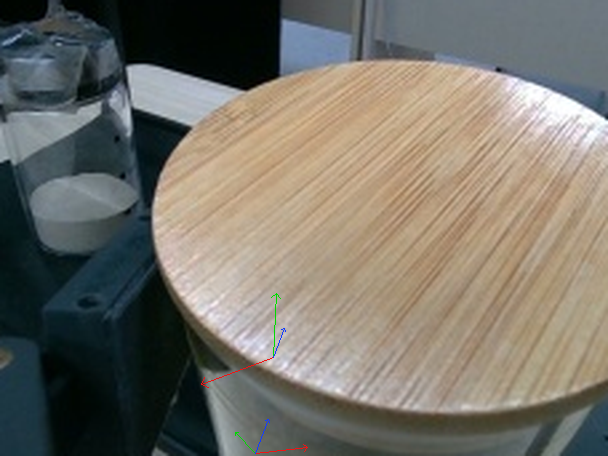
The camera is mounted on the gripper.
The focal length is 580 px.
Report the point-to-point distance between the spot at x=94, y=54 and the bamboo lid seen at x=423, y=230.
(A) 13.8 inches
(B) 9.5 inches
B
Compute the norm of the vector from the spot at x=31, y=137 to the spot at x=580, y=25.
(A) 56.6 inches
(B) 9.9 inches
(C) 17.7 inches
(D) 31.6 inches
A
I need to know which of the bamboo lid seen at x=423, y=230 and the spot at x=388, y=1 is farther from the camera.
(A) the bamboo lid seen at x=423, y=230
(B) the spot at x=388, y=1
B
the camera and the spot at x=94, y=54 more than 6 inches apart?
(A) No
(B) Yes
B
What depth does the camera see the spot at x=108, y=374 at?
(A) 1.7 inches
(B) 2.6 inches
B
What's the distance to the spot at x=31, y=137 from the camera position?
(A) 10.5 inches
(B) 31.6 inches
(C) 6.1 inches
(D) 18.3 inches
A
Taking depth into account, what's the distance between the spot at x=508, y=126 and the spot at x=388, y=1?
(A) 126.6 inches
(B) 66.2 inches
B
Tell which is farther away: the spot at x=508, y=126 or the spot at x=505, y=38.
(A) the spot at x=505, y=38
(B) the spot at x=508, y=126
A
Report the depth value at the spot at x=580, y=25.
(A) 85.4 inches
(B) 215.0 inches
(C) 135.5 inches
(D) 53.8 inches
D
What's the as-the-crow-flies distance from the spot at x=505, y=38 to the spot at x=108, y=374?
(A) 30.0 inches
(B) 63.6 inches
B
